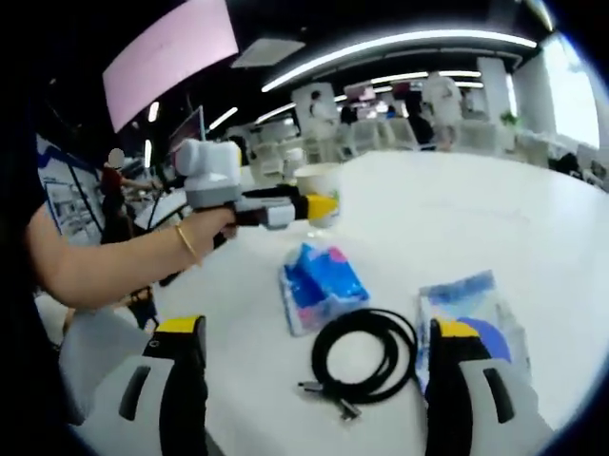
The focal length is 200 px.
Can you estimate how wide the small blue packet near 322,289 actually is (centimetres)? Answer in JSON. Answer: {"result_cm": 10.9}
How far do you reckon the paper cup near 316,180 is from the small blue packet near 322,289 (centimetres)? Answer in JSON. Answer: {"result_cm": 13.4}
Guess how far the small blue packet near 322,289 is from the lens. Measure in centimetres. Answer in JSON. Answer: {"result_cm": 23.0}
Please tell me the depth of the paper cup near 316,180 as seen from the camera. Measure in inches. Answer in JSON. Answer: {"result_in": 9.8}
